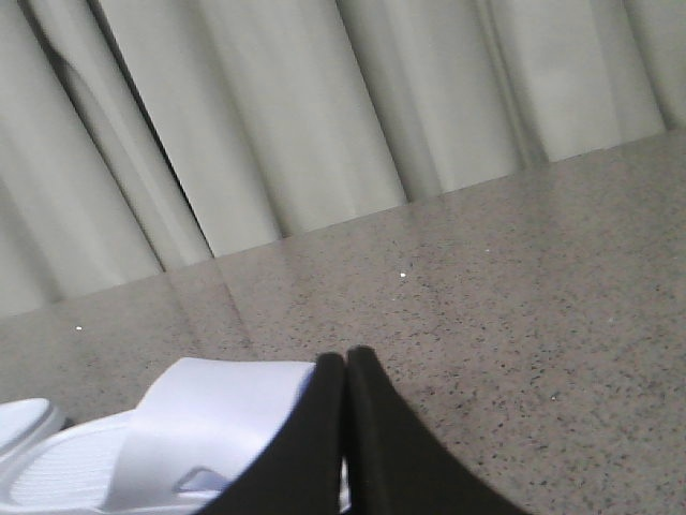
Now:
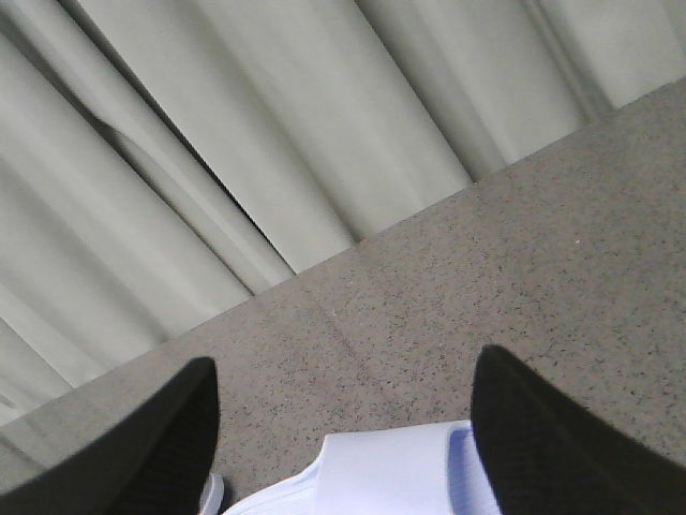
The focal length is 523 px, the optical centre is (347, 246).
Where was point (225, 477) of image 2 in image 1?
[69, 417]
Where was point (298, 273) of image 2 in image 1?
[217, 256]
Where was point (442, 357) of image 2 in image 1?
[331, 329]
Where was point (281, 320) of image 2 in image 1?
[184, 292]
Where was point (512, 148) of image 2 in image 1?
[451, 179]
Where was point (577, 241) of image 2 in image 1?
[486, 250]
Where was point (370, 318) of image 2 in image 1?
[274, 295]
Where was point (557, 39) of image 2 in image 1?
[510, 85]
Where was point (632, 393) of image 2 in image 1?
[502, 365]
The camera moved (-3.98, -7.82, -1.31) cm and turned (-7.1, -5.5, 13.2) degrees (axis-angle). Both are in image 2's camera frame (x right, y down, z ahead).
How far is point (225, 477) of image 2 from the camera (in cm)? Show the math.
Same point in image 1: (69, 417)
Lens distortion: small
Without the rotation = (69, 417) rotated by (7.1, 5.5, -13.2) degrees = (174, 391)
Disparity in y = 391 - 477 = -86 px
Pixels from centre = 391 - 246 = 145 px
Depth = (focal length * move down - pixels from centre * move ahead) / disparity = (523 * (-7.82) - 145 * (-1.31)) / (-86) = (-4089.86 - (-189.95)) / (-86) = -3899.91 / (-86) = 45.3 cm
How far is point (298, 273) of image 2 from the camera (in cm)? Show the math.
Same point in image 1: (217, 256)
Lens distortion: small
Without the rotation = (217, 256) rotated by (7.1, 5.5, -13.2) degrees = (267, 215)
Disparity in y = 215 - 273 = -58 px
Pixels from centre = 215 - 246 = -31 px
Depth = (focal length * move down - pixels from centre * move ahead) / disparity = (523 * (-7.82) - (-31) * (-1.31)) / (-58) = (-4089.86 - 40.61) / (-58) = -4130.47 / (-58) = 71.2 cm
